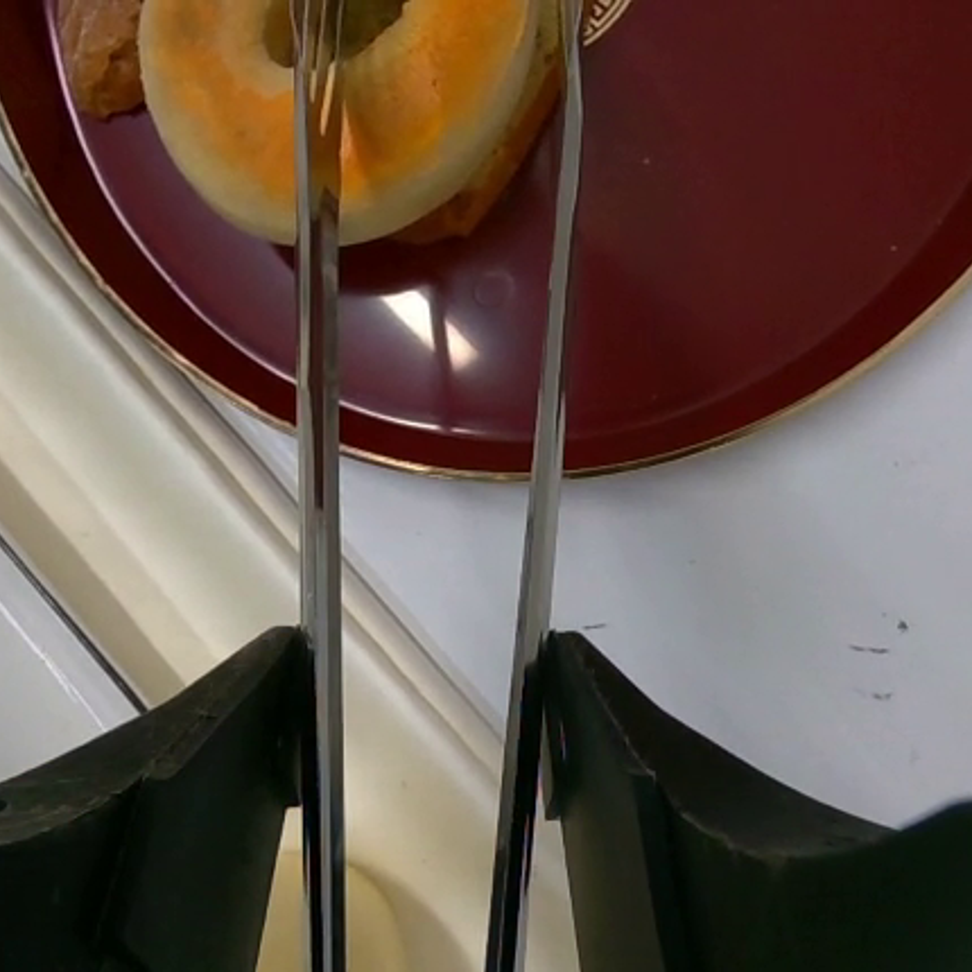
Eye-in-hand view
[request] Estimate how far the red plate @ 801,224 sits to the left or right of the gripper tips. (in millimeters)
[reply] right 100
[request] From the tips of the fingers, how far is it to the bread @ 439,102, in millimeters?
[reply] 122
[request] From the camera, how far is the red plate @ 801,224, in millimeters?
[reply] 244
